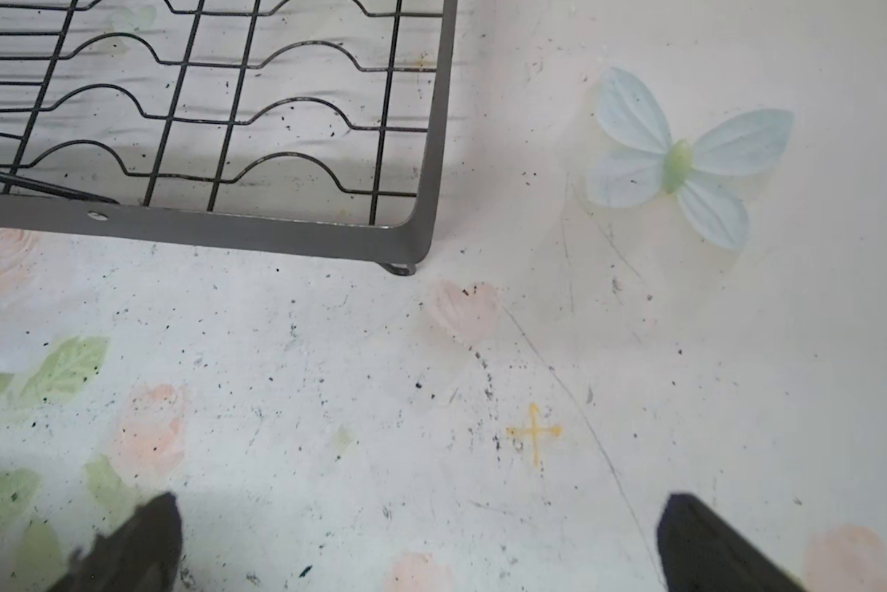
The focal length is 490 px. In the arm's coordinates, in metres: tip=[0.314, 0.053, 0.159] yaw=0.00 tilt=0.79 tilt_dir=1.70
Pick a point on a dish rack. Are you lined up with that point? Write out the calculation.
Dish rack: at (102, 12)
Where the gripper would land, going straight down: (455, 459)
Offset right in the image ~ -0.219 m
Offset up in the image ~ 0.250 m
Image right, in the arm's axes = (cos(yaw), sin(yaw)) = (cos(0.00), sin(0.00)) = (1.000, 0.000)
Image up, in the arm's axes = (-sin(yaw), cos(yaw)) = (0.000, 1.000)
Move = offset right * image right + offset up * image up = -0.219 * (1.000, 0.000) + 0.250 * (0.000, 1.000) = (-0.219, 0.250) m
New position = tip + move = (0.314, 0.053) + (-0.219, 0.250) = (0.095, 0.303) m
Distance to move = sqrt((-0.219)**2 + 0.250**2) = 0.332 m
Lined up (within 0.02 m)? 0.332 >= 0.02, so no
